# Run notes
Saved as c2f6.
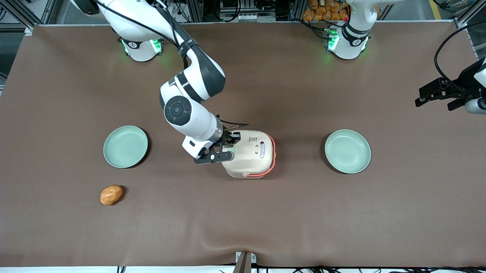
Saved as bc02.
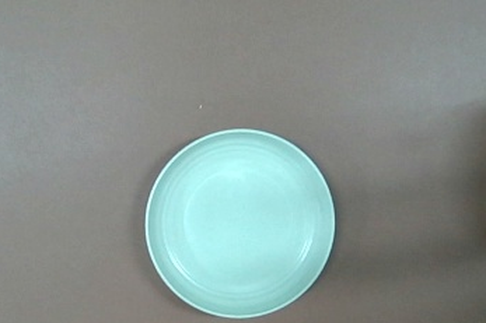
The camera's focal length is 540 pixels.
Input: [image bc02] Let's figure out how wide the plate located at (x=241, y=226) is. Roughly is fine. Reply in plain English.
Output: Roughly 19 centimetres.
